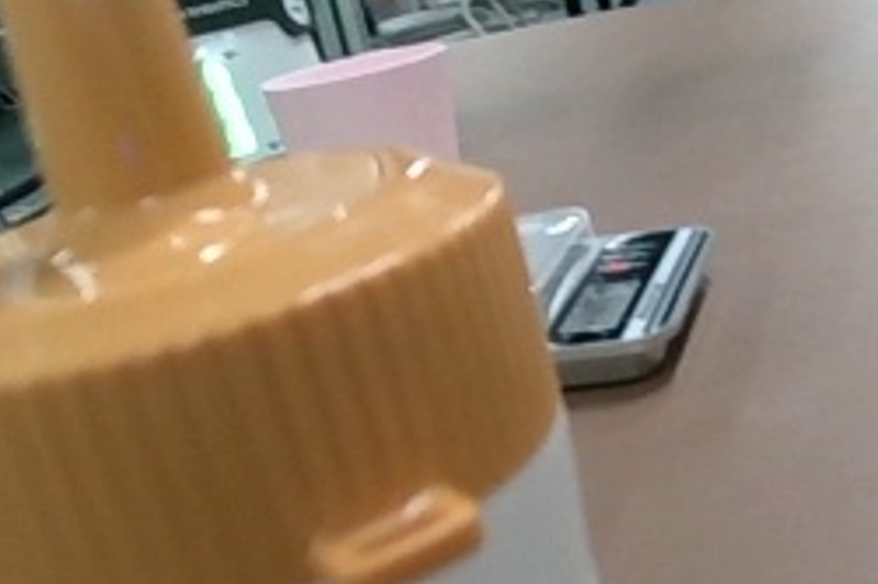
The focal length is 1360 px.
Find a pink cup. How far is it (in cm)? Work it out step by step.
Location: (376, 96)
Edges: (278, 123), (452, 100)
Apparent size = √((452 − 278)² + (123 − 100)²) = 176 px
Physical size ≈ 6.9 cm
Depth = focal length × physical size ÷ apparent size = 1360 × 6.9 ÷ 176 = 53.3 cm
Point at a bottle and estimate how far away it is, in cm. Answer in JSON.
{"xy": [204, 452], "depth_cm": 7.8}
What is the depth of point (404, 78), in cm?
52.5
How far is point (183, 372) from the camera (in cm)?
7.6
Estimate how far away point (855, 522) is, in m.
0.369
